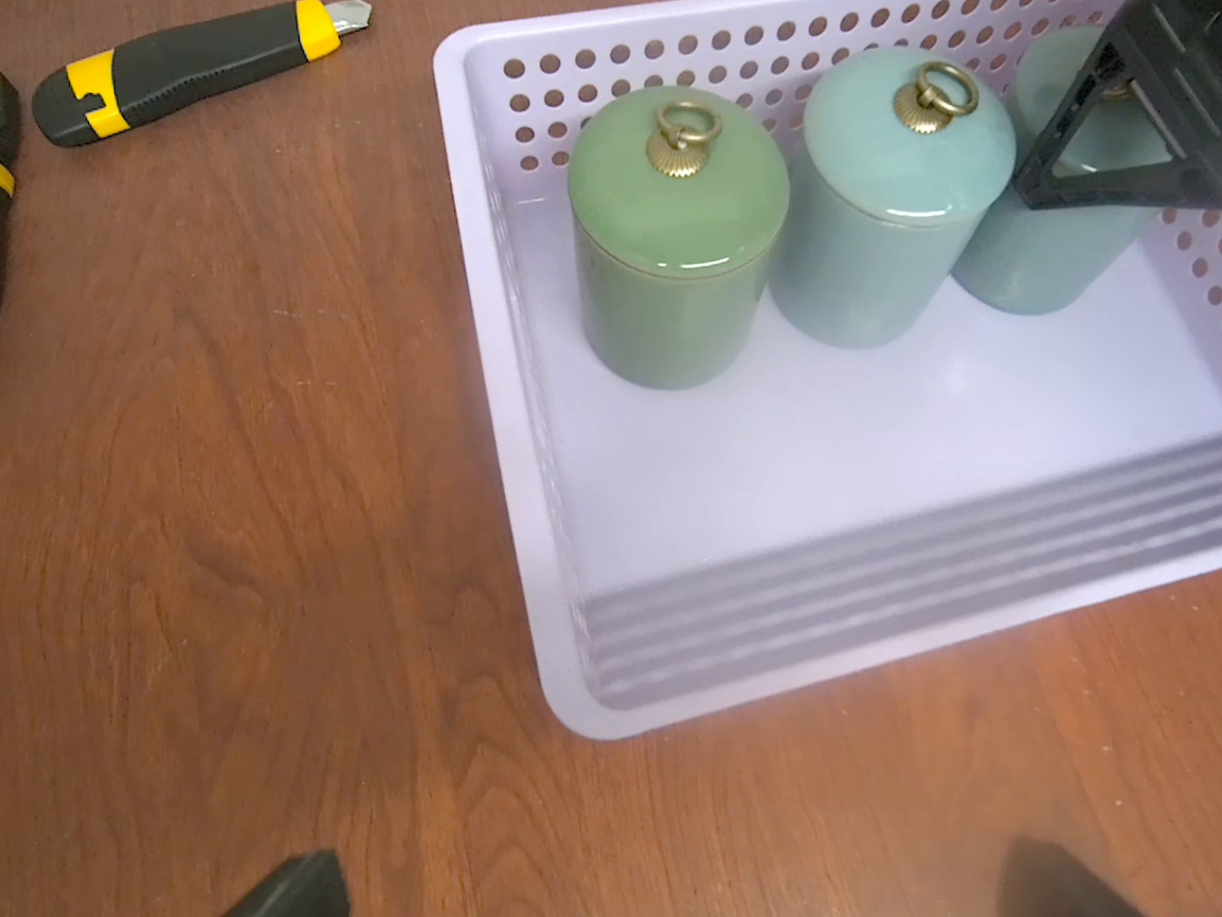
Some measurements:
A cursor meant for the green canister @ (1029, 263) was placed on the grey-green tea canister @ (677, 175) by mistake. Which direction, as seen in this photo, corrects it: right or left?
right
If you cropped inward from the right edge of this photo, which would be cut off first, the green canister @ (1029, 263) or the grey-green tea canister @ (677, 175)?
the green canister
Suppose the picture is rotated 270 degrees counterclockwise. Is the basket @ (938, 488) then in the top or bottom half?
bottom
